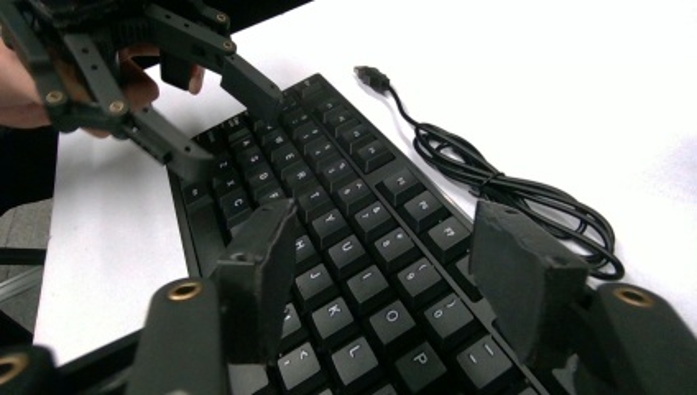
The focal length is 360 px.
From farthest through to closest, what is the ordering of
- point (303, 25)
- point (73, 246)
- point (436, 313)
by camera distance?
point (303, 25), point (73, 246), point (436, 313)

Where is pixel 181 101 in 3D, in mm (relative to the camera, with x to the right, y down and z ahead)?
(-151, -87, 323)

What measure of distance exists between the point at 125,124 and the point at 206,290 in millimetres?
138

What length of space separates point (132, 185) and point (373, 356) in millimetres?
221

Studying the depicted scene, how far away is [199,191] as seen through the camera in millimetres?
213

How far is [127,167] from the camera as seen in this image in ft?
0.902

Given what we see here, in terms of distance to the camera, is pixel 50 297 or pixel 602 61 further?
pixel 602 61

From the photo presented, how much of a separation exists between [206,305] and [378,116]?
0.212 m

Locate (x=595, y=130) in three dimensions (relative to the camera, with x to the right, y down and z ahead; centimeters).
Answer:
(14.2, -3.8, 20.3)

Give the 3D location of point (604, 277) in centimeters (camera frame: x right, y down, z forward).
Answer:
(9.9, 3.1, 13.8)

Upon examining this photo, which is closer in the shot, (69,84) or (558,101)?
(69,84)

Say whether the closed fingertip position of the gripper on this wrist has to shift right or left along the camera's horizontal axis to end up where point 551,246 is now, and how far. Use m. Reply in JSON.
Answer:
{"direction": "right", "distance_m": 0.034}

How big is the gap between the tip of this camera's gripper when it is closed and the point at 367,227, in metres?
0.054

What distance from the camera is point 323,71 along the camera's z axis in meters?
0.307

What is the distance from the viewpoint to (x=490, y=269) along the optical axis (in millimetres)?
91

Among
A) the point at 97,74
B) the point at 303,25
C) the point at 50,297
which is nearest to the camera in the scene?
the point at 97,74

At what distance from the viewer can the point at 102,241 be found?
227 mm

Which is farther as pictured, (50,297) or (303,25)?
(303,25)

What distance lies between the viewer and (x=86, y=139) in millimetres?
316

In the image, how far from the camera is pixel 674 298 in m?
0.139

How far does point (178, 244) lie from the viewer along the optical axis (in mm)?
213

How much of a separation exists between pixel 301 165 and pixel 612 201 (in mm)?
160

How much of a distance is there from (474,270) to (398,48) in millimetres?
252

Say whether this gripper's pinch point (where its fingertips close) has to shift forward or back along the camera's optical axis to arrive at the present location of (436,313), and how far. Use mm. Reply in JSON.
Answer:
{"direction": "forward", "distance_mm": 21}

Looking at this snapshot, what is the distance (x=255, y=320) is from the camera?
0.229 feet

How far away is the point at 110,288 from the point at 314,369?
141mm

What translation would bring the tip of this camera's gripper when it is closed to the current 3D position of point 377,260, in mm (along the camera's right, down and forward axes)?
(4, 21, 46)
